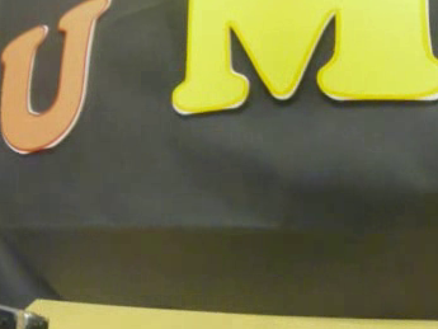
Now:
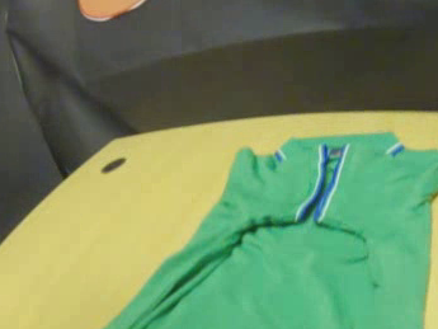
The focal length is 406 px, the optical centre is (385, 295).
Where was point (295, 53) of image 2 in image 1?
[222, 247]
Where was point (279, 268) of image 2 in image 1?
out of view
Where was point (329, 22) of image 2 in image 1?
[260, 214]
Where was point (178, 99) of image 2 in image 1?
[99, 273]
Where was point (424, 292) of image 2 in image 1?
out of view
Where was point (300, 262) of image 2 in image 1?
out of view
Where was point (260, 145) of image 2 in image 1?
out of view
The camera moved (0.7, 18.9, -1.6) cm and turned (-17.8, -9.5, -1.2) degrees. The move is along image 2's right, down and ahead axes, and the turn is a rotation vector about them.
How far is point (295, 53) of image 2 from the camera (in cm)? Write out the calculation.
In image 1: (222, 247)
Lens distortion: too large to triangulate
Estimated depth ≈ 51.8 cm
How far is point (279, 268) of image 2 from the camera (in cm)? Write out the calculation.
In image 1: out of view, so can't triangulate
Estimated depth ≈ 36.0 cm
